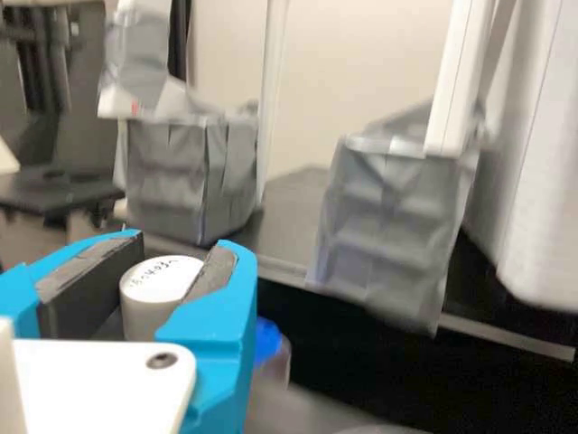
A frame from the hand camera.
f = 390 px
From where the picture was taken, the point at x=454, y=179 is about 228 mm away.
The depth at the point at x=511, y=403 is 424 mm.
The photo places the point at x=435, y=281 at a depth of 249 mm.
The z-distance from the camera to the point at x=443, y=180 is 230 mm.
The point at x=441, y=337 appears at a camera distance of 495 mm.
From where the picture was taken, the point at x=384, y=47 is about 980 mm away.
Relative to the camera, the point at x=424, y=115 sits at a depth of 287 mm.
